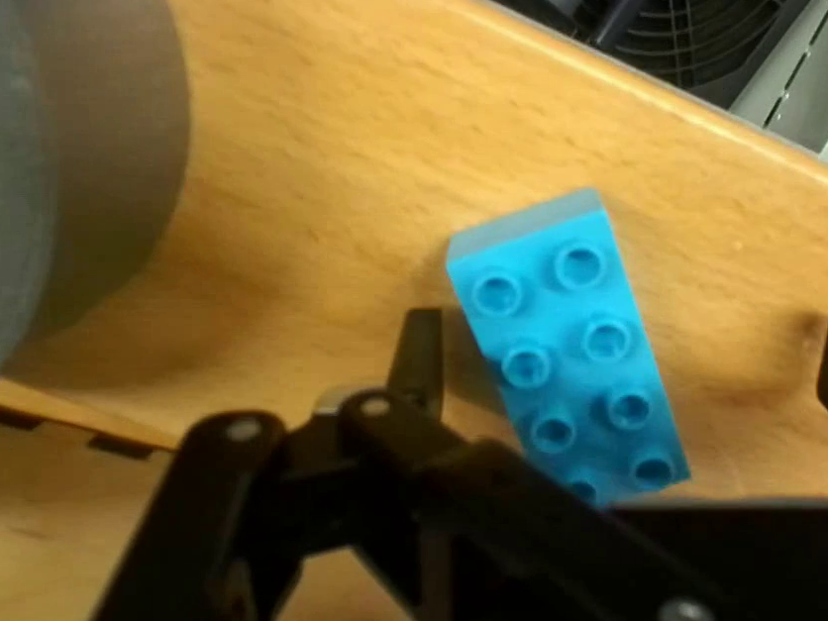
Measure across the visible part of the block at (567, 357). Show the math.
Physical size ≈ 3.5 cm
Edge pixels: (495, 383), (644, 330)
Size in the image = sqrt((644 - 495)^2 + (383 - 330)^2) = 158 px
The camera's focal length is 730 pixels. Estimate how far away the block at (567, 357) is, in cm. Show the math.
Distance = focal length * physical size / size in the image = 730 * 3.5 / 158 = 16.2 cm
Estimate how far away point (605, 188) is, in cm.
16.4
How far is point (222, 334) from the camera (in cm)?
18.0
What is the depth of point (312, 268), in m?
0.173
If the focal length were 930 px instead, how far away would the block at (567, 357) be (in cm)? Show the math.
Distance = focal length * physical size / size in the image = 930 * 3.5 / 158 = 20.6 cm
